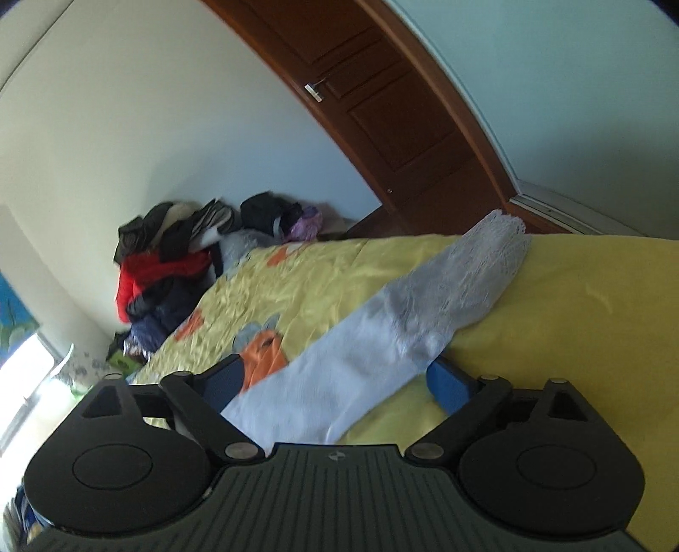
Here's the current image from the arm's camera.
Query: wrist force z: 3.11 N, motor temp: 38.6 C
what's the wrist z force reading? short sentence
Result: The wrist z force reads 3.11 N.
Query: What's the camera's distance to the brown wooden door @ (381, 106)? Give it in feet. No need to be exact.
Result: Approximately 6ft
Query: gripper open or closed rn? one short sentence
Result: The gripper is open.
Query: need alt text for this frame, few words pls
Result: Gripper over a bed with white cloth
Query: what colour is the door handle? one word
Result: Silver
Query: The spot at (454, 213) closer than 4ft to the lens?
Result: No
